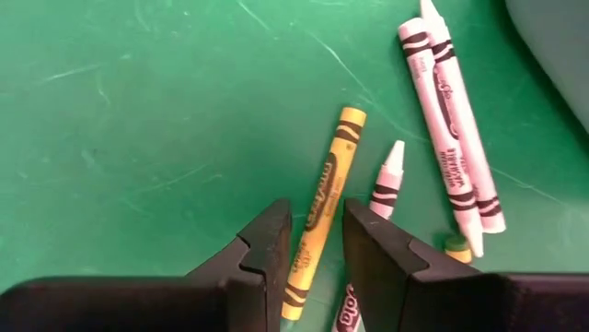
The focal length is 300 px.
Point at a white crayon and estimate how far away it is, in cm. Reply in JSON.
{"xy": [411, 30], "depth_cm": 10.7}
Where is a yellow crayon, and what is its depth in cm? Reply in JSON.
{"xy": [342, 150], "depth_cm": 10.8}
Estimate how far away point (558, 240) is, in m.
0.123
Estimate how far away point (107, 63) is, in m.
0.103
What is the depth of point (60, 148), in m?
0.102
